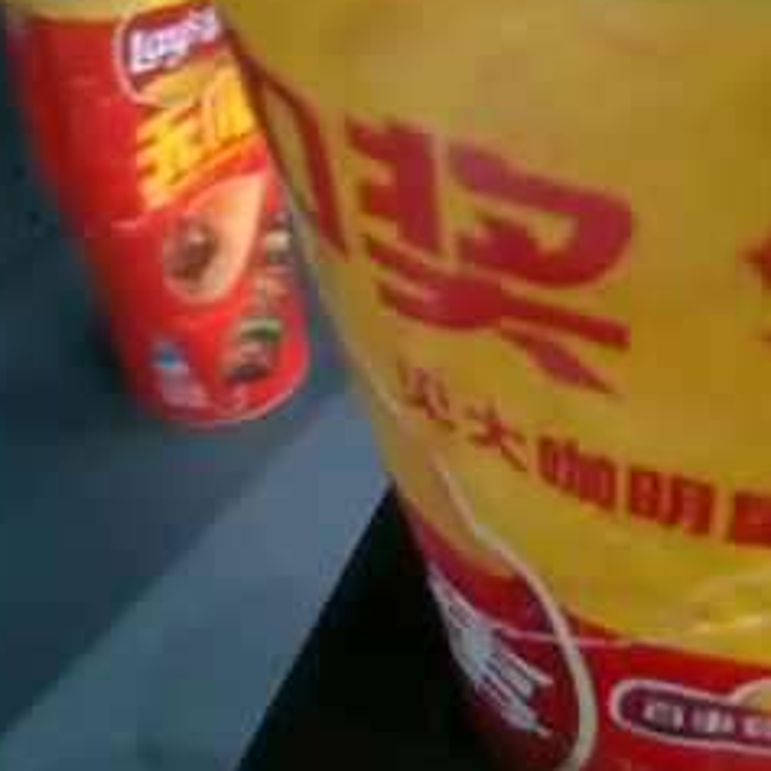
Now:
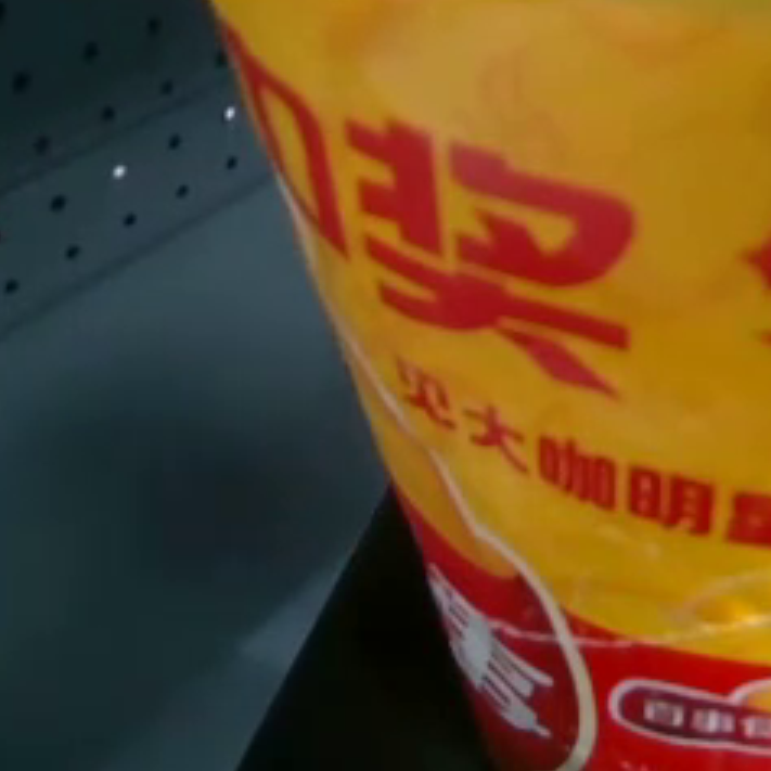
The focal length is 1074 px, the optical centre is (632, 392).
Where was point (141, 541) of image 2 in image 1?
out of view
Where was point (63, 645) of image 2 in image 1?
out of view
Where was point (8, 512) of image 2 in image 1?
out of view
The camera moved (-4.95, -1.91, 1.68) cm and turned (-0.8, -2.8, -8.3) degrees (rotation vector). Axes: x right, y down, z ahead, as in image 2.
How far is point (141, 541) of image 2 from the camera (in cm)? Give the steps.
Match in image 1: out of view, so can't triangulate
Estimated depth ≈ 33.7 cm
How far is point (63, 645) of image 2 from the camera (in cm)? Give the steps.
Match in image 1: out of view, so can't triangulate
Estimated depth ≈ 31.0 cm
